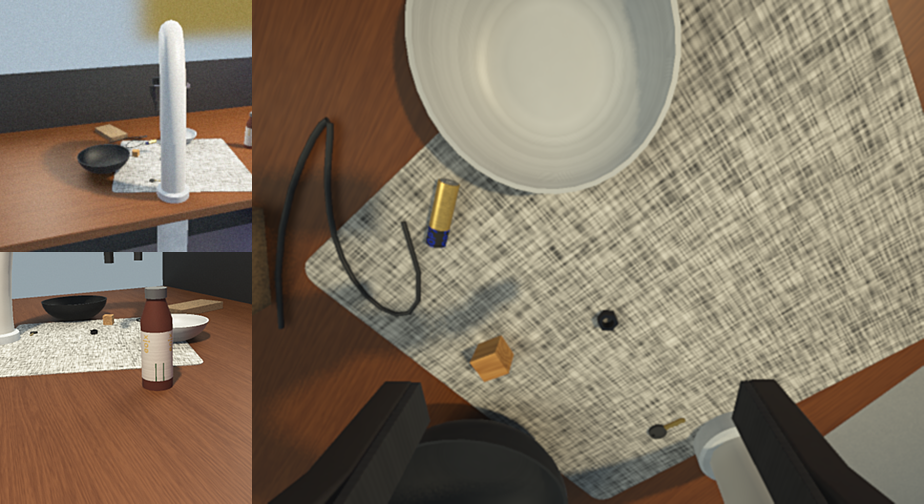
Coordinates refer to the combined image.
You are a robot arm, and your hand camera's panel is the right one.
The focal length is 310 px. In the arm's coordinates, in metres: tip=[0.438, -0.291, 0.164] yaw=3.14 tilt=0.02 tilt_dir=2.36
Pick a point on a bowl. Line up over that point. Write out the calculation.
Bowl: at (545, 83)
Where the gripper would land: (580, 231)
Gap right in the picture ≈ -0.022 m
Gap up in the picture ≈ 0.102 m
Picture right, in the arm's axes = (cos(yaw), sin(yaw)) = (cos(3.14), sin(3.14)) = (-1.000, 0.002)
Picture up, in the arm's axes = (-sin(yaw), cos(yaw)) = (-0.002, -1.000)
Move = gap right × picture right + gap up × picture up = -0.022 × (-1.000, 0.002) + 0.102 × (-0.002, -1.000) = (0.022, -0.102) m
Goal = tip + move = (0.438, -0.291) + (0.022, -0.102) = (0.460, -0.393) m
Distance to move = √(0.022² + (-0.102)²) = 0.104 m
Already lined up (within 0.02 m)? 0.104 ≥ 0.02, so no
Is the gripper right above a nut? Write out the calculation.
Nut: at (608, 325)
Where the gripper would land: (580, 231)
Gap right in the picture ≈ 0.024 m
Gap up in the picture ≈ -0.085 m
Picture right, in the arm's axes = (cos(yaw), sin(yaw)) = (cos(3.14), sin(3.14)) = (-1.000, 0.002)
Picture up, in the arm's axes = (-sin(yaw), cos(yaw)) = (-0.002, -1.000)
Move = gap right × picture right + gap up × picture up = 0.024 × (-1.000, 0.002) + (-0.085) × (-0.002, -1.000) = (-0.024, 0.085) m
Goal = tip + move = (0.438, -0.291) + (-0.024, 0.085) = (0.414, -0.206) m
Distance to move = √((-0.024)² + 0.085²) = 0.088 m
Lined up (within 0.02 m)? 0.088 ≥ 0.02, so no
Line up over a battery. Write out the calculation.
Battery: at (442, 213)
Where the gripper would land: (580, 231)
Gap right in the picture ≈ -0.097 m
Gap up in the picture ≈ 0.019 m
Picture right, in the arm's axes = (cos(yaw), sin(yaw)) = (cos(3.14), sin(3.14)) = (-1.000, 0.002)
Picture up, in the arm's axes = (-sin(yaw), cos(yaw)) = (-0.002, -1.000)
Move = gap right × picture right + gap up × picture up = -0.097 × (-1.000, 0.002) + 0.019 × (-0.002, -1.000) = (0.097, -0.019) m
Goal = tip + move = (0.438, -0.291) + (0.097, -0.019) = (0.535, -0.310) m
Distance to move = √(0.097² + (-0.019)²) = 0.099 m
Already lined up (within 0.02 m)? 0.099 ≥ 0.02, so no
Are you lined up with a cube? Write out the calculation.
Cube: at (493, 358)
Where the gripper would land: (580, 231)
Gap right in the picture ≈ -0.072 m
Gap up in the picture ≈ -0.102 m
Picture right, in the arm's axes = (cos(yaw), sin(yaw)) = (cos(3.14), sin(3.14)) = (-1.000, 0.002)
Picture up, in the arm's axes = (-sin(yaw), cos(yaw)) = (-0.002, -1.000)
Move = gap right × picture right + gap up × picture up = -0.072 × (-1.000, 0.002) + (-0.102) × (-0.002, -1.000) = (0.072, 0.102) m
Goal = tip + move = (0.438, -0.291) + (0.072, 0.102) = (0.510, -0.189) m
Distance to move = √(0.072² + 0.102²) = 0.125 m
Lined up (within 0.02 m)? 0.125 ≥ 0.02, so no
